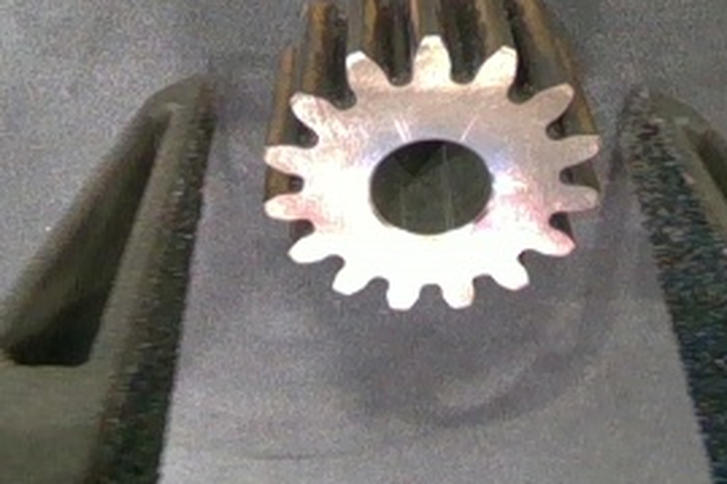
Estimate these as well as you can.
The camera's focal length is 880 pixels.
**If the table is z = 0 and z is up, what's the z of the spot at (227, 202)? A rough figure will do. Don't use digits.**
zero centimetres

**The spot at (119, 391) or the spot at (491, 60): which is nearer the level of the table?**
the spot at (491, 60)

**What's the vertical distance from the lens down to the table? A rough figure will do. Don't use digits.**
eleven centimetres

